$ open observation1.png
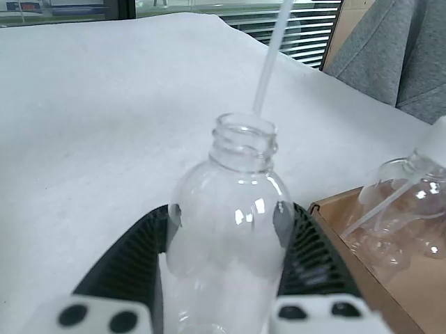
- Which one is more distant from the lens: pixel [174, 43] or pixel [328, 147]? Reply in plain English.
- Comparing how far pixel [174, 43] and pixel [328, 147] are from the camera, the farther is pixel [174, 43].
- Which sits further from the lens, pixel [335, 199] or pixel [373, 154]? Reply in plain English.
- In terms of distance to the camera, between pixel [373, 154] and pixel [335, 199] the larger belongs to pixel [373, 154].
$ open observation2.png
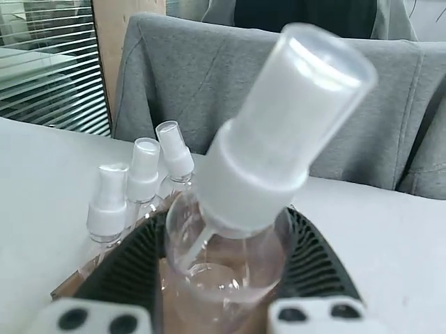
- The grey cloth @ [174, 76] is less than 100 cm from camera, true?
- Yes
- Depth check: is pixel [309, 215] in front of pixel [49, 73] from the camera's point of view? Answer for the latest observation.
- Yes
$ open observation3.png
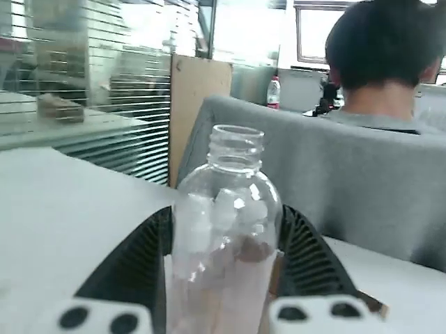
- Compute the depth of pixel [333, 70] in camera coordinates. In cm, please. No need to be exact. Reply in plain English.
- From where the picture was taken, pixel [333, 70] is about 55 cm away.
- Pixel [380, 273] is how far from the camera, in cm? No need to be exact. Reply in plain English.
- From where the picture was taken, pixel [380, 273] is about 45 cm away.
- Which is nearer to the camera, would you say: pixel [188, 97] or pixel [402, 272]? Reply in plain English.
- Of pixel [188, 97] and pixel [402, 272], the one in front from the camera's view is pixel [402, 272].
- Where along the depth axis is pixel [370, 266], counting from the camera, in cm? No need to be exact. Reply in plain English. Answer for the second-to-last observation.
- From the lens, pixel [370, 266] is about 34 cm away.
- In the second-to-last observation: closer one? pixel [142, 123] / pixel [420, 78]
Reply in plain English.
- In the comparison between pixel [142, 123] and pixel [420, 78], the closer to the camera is pixel [420, 78].
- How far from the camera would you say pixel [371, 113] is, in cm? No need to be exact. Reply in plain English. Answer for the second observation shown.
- Relative to the camera, pixel [371, 113] sits at a depth of 39 cm.
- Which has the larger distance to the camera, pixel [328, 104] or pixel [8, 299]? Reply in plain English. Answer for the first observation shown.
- Of pixel [328, 104] and pixel [8, 299], the more remote from the camera is pixel [328, 104].
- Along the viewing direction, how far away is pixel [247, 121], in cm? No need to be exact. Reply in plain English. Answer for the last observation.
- Pixel [247, 121] lies at roughly 49 cm from the camera.
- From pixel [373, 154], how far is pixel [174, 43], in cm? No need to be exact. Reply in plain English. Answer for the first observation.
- Going straight from pixel [373, 154] to pixel [174, 43] covers 36 cm.
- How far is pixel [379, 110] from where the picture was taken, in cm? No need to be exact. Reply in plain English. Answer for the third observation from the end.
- Seen from the camera, pixel [379, 110] lies at a depth of 44 cm.
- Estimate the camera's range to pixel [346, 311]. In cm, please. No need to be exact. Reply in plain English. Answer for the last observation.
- The distance from the camera to pixel [346, 311] is 8 cm.
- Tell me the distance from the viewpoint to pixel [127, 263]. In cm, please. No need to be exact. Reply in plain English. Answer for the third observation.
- Pixel [127, 263] has a depth from the camera of 9 cm.
